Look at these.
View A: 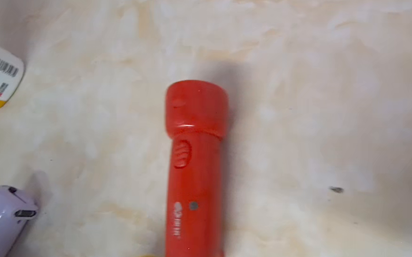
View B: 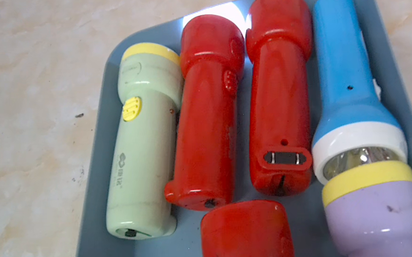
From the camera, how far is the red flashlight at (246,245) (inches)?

5.6 inches

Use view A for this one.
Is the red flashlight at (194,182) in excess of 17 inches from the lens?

no

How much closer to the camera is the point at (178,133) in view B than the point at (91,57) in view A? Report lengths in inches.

6.6 inches

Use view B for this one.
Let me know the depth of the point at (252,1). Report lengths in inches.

9.3 inches

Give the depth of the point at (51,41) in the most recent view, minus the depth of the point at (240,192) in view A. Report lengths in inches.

6.4 inches

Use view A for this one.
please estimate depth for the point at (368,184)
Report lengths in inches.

7.3 inches

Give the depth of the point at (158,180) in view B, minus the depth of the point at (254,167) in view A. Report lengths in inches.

-1.4 inches

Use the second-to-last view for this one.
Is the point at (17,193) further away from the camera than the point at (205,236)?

yes

